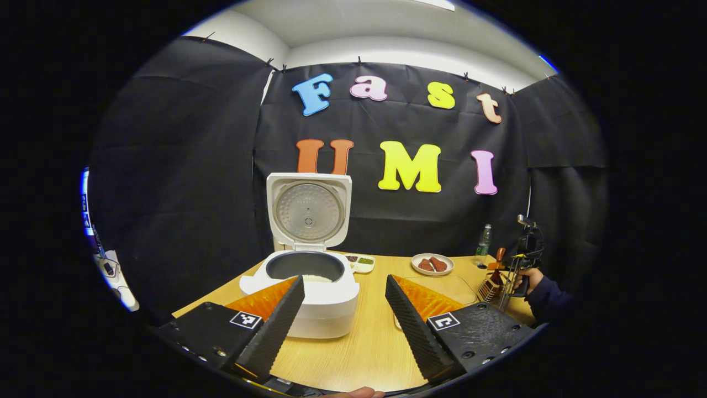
How much distance separates the camera from the white rice cooker located at (x=309, y=287)? Answer in a sentence. Along the camera's viewing axis, the white rice cooker located at (x=309, y=287) is 25.7 centimeters out.
What is the depth value of the chopstick holder located at (x=490, y=286)? Answer in a sentence. The depth at the chopstick holder located at (x=490, y=286) is 39.5 centimeters.
what is distance of the spot at (x=424, y=79) to the camera
Answer in a sentence. The spot at (x=424, y=79) appears at a camera distance of 85.2 centimeters.
Let me check the distance from the white rice cooker located at (x=309, y=287) to the chopstick holder located at (x=490, y=286). Answer in a sentence. The distance separating the white rice cooker located at (x=309, y=287) and the chopstick holder located at (x=490, y=286) is roughly 58.3 centimeters.
i need the depth for the spot at (x=337, y=114)
Answer in a sentence. The spot at (x=337, y=114) sits 95.0 centimeters from the camera.
Please report the distance between the lens and the spot at (x=369, y=317). Answer in a sentence. Measured from the camera, the spot at (x=369, y=317) is 37.5 centimeters away.
Compute the depth of the spot at (x=375, y=134) in camera coordinates. Answer in a sentence. The spot at (x=375, y=134) sits 93.4 centimeters from the camera.
